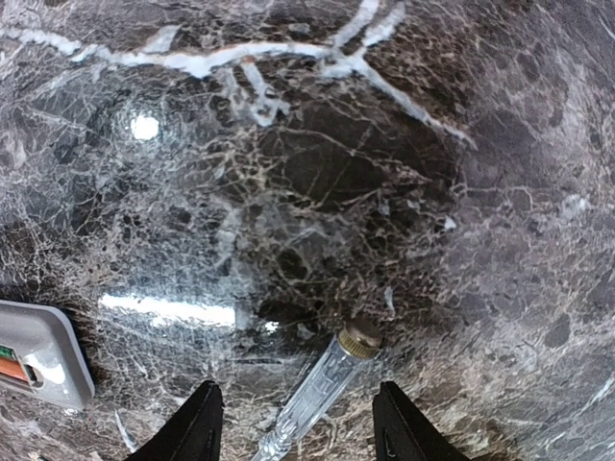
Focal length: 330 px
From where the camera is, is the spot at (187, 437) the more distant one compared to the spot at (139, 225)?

No

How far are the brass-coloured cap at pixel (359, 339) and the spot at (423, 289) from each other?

I get 2.8 centimetres.

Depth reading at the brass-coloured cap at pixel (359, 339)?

Approximately 9.6 centimetres.

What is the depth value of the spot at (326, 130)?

Looks like 9.3 centimetres.

